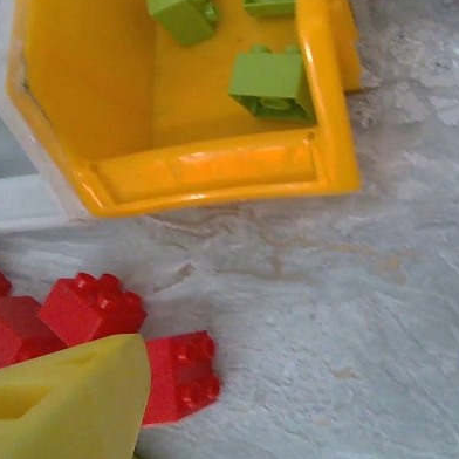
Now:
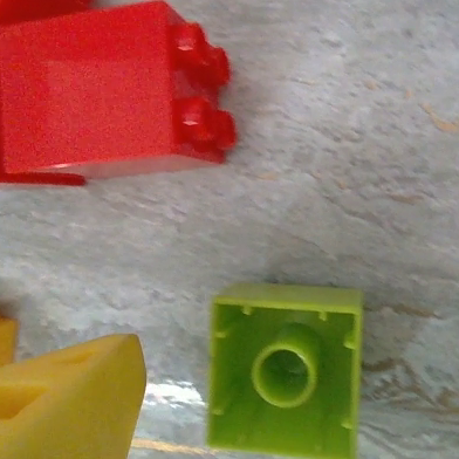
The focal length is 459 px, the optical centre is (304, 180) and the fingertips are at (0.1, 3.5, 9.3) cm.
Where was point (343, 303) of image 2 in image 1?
out of view
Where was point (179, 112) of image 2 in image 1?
[180, 395]
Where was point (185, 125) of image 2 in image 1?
[184, 401]
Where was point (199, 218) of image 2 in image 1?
[204, 437]
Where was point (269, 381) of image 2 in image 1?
out of view
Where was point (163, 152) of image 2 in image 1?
[172, 421]
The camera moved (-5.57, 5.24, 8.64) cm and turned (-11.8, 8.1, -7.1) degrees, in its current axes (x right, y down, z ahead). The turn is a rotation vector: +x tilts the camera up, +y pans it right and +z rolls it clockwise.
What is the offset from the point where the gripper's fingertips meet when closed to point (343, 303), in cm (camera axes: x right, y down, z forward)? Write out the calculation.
In image 1: out of view, so can't triangulate
Depth ≈ 10.0 cm
Right of the camera = (x − centre x) × depth / focal length = (343 − 304) × 10.0 / 459 = 0.8 cm
Down from the camera = (y − centre y) × depth / focal length = (303 − 180) × 10.0 / 459 = 2.7 cm
Offset = (right, down, depth) − fingertips = (0.8, 2.7, 10.0) − (0.1, 3.5, 9.3) = (0.7, -0.8, 0.7) cm
Between the fingers? maybe
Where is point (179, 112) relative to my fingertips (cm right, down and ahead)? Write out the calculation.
In image 1: (180, 395)
Lens distortion: small
Corrected for the turn = (180, 395) rotated by (11.8, -8.1, 7.1) degrees = (98, 276)
Parallax in y = 276 − 112 = 164 px
Pixels from centre = 276 − 180 = 96 px
Depth = (focal length × move down − pixels from centre × move ahead) / parallax = (459 × 5.24 − 96 × 8.64) / 164 = (2405.16 − 829.44) / 164 = 1575.72 / 164 = 9.6 cm
Right of the camera = (x − centre x) × depth / focal length = (179 − 304) × 9.6 / 459 = -2.6 cm
Down from the camera = (y − centre y) × depth / focal length = (112 − 180) × 9.6 / 459 = -1.4 cm
Offset = (right, down, depth) − fingertips = (-2.6, -1.4, 9.6) − (0.1, 3.5, 9.3) = (-2.7, -4.9, 0.3) cm
Between the fingers? no
